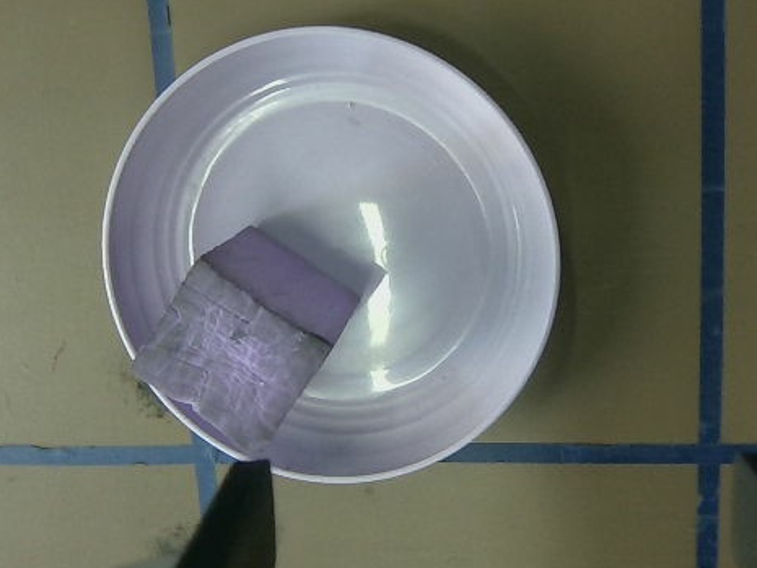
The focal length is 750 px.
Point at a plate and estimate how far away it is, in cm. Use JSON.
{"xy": [342, 140], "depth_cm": 33.7}
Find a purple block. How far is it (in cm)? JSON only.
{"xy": [288, 284], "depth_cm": 32.2}
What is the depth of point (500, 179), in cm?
32.6
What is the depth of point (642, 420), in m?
0.345
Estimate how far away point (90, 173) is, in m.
0.356
